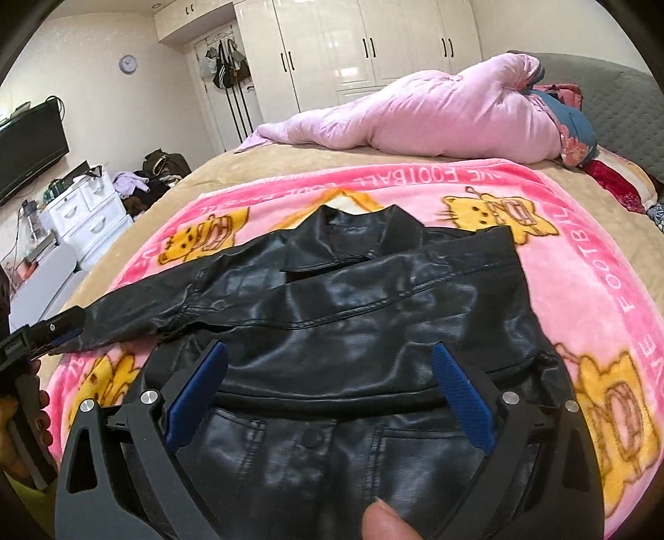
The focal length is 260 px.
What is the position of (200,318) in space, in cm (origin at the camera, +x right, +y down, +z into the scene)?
(-14.5, 5.0, 25.5)

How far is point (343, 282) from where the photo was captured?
280mm

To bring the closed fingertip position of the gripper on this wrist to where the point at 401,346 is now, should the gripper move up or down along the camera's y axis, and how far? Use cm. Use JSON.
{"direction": "down", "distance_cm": 2.7}

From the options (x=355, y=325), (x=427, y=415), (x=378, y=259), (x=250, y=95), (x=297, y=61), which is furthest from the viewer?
(x=250, y=95)

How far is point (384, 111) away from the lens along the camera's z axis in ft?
2.15

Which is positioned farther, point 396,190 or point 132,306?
point 396,190

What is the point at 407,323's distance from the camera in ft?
0.74

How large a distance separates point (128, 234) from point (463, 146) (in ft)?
3.85

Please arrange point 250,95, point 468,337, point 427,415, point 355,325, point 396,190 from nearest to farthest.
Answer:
point 427,415, point 468,337, point 355,325, point 396,190, point 250,95

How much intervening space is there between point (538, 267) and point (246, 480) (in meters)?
0.41

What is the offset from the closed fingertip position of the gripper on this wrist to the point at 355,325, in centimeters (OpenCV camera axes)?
(2.4, 1.5, 11.8)

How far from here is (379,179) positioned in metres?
0.54

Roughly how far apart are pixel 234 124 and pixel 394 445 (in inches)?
141.25

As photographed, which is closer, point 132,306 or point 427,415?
point 427,415

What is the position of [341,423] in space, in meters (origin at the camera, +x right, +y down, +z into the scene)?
(0.009, 0.119, 0.178)

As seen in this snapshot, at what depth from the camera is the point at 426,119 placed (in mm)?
598

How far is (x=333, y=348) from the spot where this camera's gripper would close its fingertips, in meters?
0.11

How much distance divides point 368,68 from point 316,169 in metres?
2.02

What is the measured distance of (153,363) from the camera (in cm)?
22.1

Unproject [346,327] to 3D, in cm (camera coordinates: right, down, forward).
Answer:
(1.7, 5.4, 24.7)

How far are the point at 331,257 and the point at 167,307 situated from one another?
23.9cm

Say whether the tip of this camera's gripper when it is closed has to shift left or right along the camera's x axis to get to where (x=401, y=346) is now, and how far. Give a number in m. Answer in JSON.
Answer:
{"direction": "right", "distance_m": 0.061}

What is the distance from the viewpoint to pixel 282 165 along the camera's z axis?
0.88 metres

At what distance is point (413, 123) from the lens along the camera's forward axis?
635mm

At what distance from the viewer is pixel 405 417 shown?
17.2 cm

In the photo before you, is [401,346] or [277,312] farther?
[277,312]

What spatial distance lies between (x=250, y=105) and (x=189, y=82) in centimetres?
98.4
